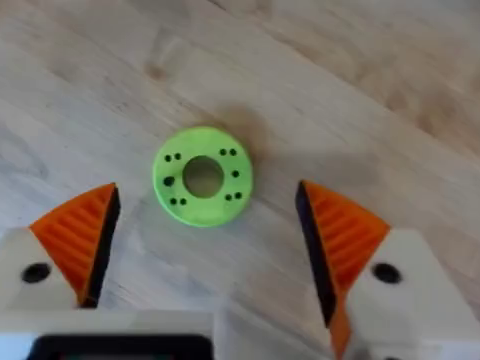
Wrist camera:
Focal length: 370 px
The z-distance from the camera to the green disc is 0.319 m.
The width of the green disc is 0.086 m.
